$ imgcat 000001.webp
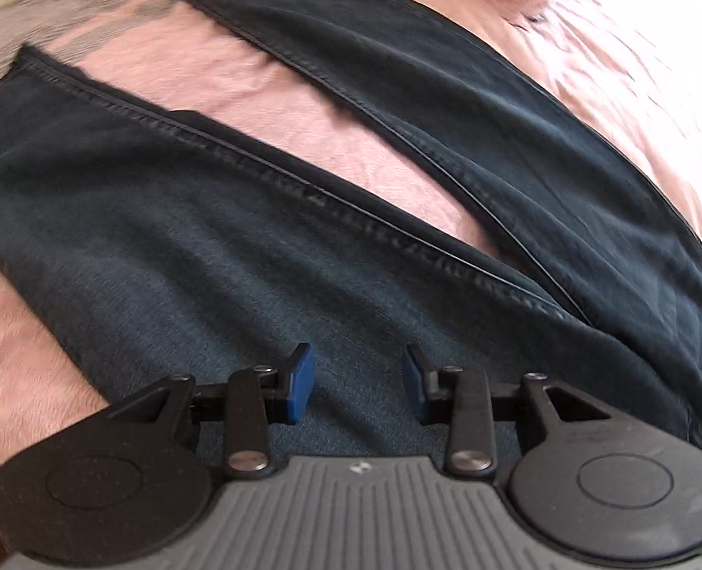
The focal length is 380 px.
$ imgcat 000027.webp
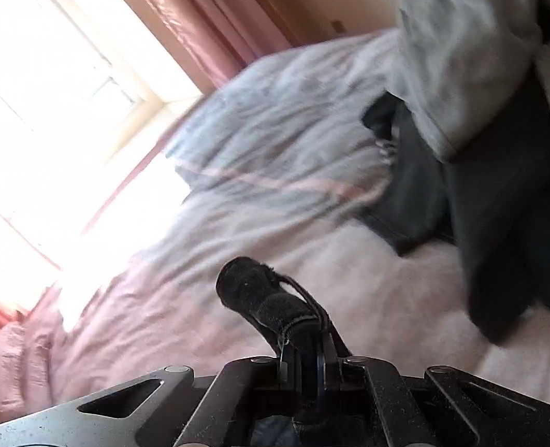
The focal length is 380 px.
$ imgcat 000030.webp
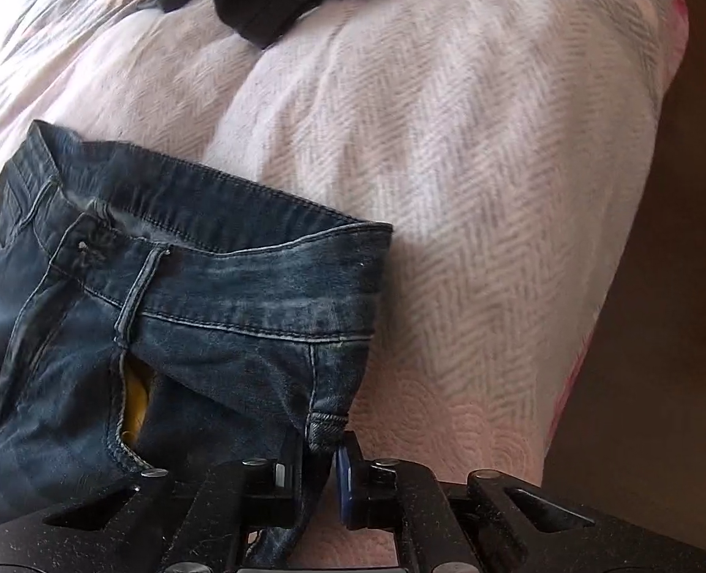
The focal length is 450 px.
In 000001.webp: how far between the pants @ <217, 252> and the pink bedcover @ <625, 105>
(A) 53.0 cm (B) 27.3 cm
A
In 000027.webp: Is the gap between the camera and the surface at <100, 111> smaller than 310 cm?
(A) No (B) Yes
B
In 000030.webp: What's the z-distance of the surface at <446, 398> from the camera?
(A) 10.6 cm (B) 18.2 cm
B
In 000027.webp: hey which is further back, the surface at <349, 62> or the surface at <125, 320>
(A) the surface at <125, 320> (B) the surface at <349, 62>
B
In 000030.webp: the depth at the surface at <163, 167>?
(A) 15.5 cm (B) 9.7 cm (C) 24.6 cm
C
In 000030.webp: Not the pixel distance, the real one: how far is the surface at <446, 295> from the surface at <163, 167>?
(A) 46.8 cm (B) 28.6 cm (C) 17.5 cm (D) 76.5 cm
C
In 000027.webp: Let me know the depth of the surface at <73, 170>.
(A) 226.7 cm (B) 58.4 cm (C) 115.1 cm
A
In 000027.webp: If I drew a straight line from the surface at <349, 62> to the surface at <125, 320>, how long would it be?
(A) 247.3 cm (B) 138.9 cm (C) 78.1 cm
C
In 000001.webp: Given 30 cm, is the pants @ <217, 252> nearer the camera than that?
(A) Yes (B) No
A
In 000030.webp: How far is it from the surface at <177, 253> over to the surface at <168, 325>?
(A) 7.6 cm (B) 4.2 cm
B
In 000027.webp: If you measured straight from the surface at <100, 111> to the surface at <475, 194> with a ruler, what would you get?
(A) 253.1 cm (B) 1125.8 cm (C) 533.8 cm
A
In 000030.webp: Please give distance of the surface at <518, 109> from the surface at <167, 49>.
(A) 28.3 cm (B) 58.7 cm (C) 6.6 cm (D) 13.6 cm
A
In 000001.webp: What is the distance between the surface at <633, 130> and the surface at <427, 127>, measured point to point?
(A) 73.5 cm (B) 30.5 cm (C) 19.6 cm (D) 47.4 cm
B
